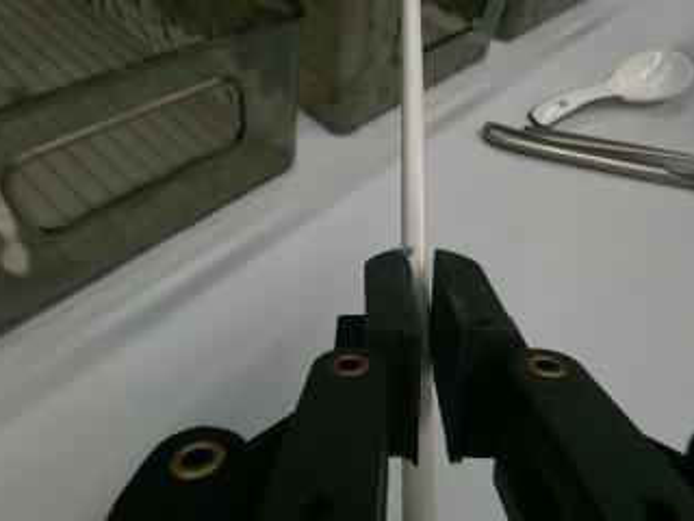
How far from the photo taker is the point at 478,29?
11.48 inches

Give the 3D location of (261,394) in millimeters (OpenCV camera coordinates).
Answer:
(-30, 48, 171)

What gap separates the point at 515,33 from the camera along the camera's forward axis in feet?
1.115

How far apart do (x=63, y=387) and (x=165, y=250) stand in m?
0.064

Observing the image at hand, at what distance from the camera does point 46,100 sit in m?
0.137

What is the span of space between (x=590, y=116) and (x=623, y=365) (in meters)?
0.181

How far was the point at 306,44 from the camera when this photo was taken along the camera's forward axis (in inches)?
9.22

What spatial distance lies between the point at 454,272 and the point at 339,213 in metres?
0.136

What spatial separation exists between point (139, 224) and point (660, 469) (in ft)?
0.605

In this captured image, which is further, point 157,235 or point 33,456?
point 157,235

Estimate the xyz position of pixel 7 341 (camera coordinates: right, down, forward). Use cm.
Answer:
(-12.0, 2.9, 17.5)

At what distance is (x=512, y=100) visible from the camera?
29.9cm

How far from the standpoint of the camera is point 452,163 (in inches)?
10.07

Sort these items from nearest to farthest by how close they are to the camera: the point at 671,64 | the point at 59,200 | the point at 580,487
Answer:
the point at 580,487, the point at 59,200, the point at 671,64

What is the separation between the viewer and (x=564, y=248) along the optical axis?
22.6 cm

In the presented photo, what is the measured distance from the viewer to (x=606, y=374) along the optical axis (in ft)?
0.613
